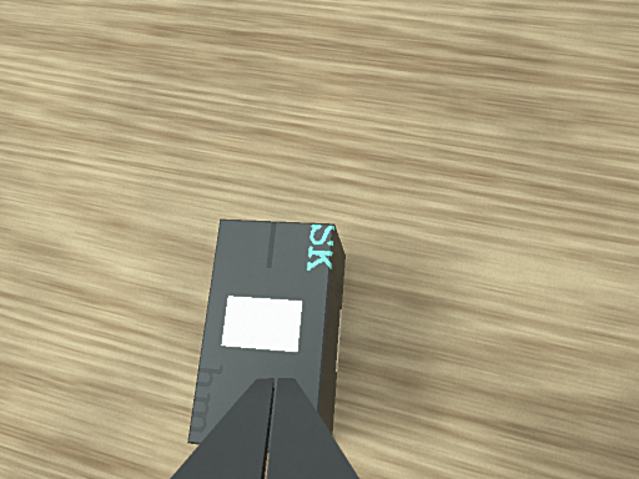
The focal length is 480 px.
Determine the distance from the box at (270, 317) to the spot at (441, 286). 8.2 cm.
distance camera the spot at (105, 369) 21.4 cm.
Which is farther out, the spot at (371, 46) or the box at (270, 317)? The spot at (371, 46).
Is the spot at (59, 176) nearer the camera than the spot at (441, 286), or is it the reverse? The spot at (441, 286).
How distant is the spot at (59, 176) from the spot at (105, 369)? 10.3 cm.
the spot at (412, 433) or the spot at (46, 220) nearer to camera The spot at (412, 433).
